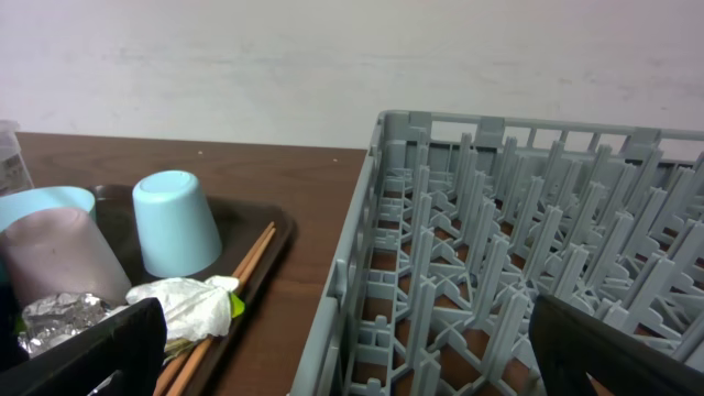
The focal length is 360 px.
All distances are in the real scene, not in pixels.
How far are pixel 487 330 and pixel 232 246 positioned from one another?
0.258 meters

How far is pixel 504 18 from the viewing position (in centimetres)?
49.6

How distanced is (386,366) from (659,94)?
1.903ft

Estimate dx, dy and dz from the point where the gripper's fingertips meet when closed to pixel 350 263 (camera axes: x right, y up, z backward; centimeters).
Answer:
(0.1, -0.9, -14.0)

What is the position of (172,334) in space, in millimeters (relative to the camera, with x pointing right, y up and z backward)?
(-122, -96, -245)

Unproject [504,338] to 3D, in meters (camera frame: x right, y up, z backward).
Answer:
(0.102, -0.093, -0.232)

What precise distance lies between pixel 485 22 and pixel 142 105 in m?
0.563

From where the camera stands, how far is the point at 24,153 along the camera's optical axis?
1.892ft

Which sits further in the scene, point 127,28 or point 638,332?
point 127,28

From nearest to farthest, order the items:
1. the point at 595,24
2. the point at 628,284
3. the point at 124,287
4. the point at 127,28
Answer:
the point at 124,287
the point at 628,284
the point at 595,24
the point at 127,28

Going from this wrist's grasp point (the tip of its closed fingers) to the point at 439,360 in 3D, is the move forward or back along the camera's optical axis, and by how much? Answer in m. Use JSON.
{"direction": "forward", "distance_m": 0.171}

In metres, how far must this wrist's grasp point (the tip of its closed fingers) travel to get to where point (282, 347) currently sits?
0.210

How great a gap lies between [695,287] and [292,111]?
1.769 ft

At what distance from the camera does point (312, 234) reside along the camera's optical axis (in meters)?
0.406

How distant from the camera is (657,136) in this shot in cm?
43.5

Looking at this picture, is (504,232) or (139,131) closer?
(504,232)

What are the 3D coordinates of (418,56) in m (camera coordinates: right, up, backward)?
(0.104, 0.209, -0.531)

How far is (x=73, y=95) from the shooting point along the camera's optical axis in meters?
0.607

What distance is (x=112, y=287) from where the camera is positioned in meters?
0.274

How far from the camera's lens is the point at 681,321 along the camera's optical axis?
297 mm

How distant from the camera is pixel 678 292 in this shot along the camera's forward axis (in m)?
0.329

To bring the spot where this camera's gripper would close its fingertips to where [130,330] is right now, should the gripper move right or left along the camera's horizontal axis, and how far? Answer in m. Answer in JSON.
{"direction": "left", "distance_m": 0.049}

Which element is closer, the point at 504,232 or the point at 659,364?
the point at 659,364

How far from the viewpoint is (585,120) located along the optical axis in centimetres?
55.3

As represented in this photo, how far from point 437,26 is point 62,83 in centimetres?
62.2

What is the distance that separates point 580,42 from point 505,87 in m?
0.111

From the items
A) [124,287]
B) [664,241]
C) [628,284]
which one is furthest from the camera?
[664,241]
